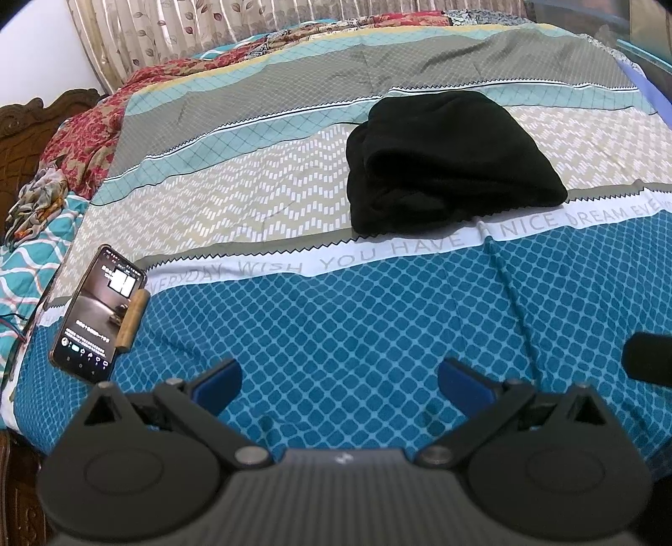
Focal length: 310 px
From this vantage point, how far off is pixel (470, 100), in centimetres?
Maybe 29.6 centimetres.
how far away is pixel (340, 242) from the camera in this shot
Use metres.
Roughly 0.311 metres from the viewpoint.
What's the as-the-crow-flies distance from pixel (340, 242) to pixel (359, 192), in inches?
They're about 2.2 inches apart.
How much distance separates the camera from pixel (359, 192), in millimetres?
That's 280 millimetres.
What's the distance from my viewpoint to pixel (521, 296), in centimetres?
Estimated at 21.5 centimetres.
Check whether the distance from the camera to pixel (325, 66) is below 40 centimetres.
No
